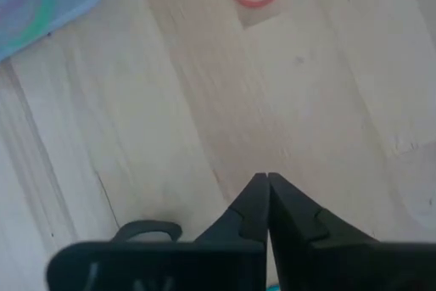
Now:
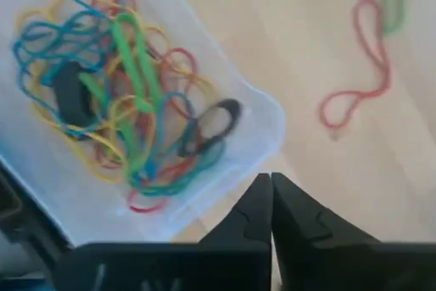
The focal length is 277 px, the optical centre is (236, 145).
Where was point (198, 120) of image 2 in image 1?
out of view
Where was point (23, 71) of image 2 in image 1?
out of view
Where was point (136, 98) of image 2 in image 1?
out of view
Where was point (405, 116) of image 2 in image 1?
[387, 9]
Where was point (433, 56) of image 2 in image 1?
out of view
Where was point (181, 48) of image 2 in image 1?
out of view
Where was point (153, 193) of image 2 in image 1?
out of view
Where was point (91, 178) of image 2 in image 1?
out of view
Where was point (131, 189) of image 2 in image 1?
out of view
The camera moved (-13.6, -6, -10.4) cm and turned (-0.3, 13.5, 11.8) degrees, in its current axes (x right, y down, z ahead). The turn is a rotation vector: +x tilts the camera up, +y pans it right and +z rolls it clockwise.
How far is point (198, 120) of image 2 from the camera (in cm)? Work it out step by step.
Match in image 1: out of view, so can't triangulate
Depth by eye: about 23.3 cm
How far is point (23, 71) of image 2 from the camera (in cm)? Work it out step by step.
Match in image 1: out of view, so can't triangulate
Depth by eye: about 20.3 cm
